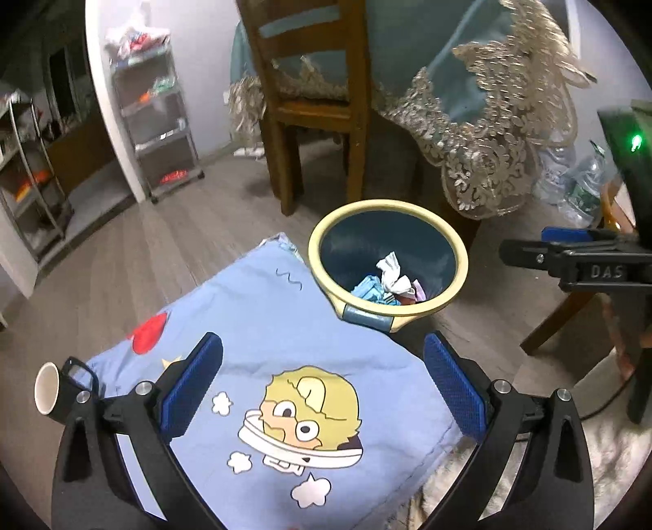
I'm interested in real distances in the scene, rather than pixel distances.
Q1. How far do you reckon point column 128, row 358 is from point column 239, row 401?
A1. Approximately 20.7 cm

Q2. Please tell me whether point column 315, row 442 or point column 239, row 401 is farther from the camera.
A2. Point column 239, row 401

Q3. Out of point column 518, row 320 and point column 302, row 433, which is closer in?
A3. Point column 302, row 433

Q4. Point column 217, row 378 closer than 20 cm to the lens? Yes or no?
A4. No

